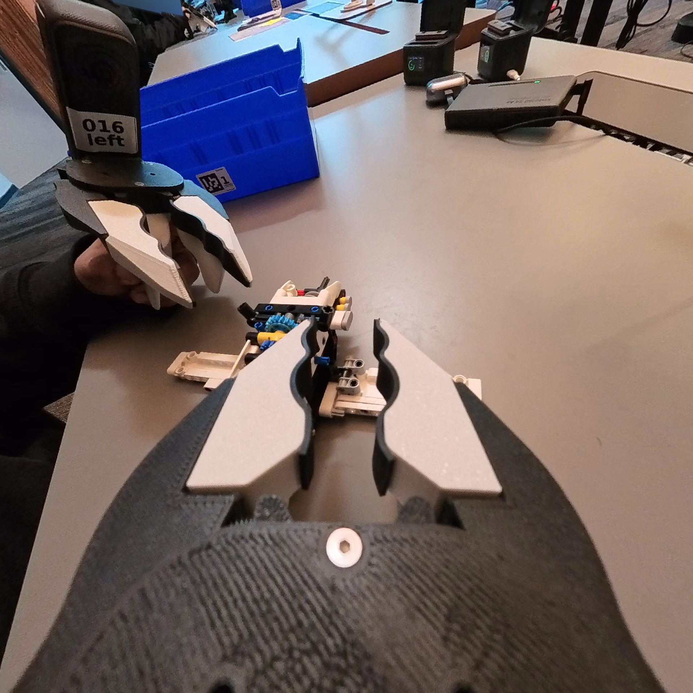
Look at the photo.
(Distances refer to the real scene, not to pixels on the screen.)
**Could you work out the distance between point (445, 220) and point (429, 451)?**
About 27.3 centimeters.

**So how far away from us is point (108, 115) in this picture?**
Somewhere near 20.3 centimeters.

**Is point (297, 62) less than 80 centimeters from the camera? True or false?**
True.

